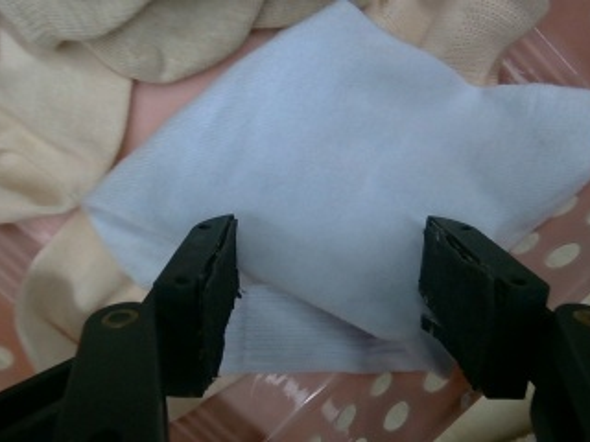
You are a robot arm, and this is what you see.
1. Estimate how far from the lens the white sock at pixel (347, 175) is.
roughly 0.113 m
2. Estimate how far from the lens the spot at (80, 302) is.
roughly 0.130 m
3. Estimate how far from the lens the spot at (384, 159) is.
roughly 0.112 m
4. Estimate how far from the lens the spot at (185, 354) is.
roughly 0.071 m
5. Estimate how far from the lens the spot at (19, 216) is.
roughly 0.124 m
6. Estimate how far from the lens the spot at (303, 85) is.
roughly 0.111 m
